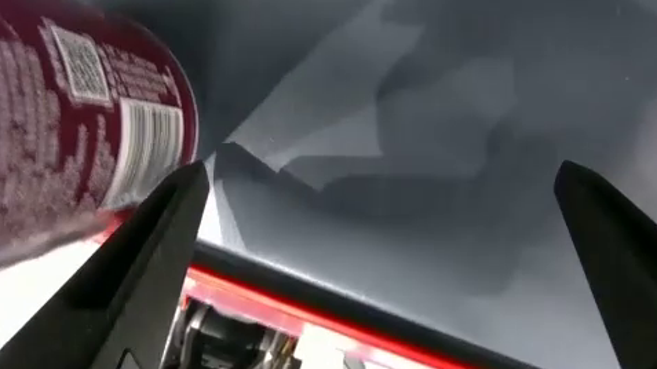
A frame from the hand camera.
From this vantage point, how far off is the point at 610,123? Answer: 140 mm
how far the point at 471,197 from the point at 265,14 Answer: 89 mm
From the viewpoint of this shot, is the point at 471,197 under 250 mm away? Return a boolean. Answer: true
Along the viewing direction, how far away is the point at 300,7? Answer: 143 mm
What distance is the point at 160,8 from the camera at? Answer: 144 mm
Quick one: depth of the point at 379,41? Answer: 142 mm
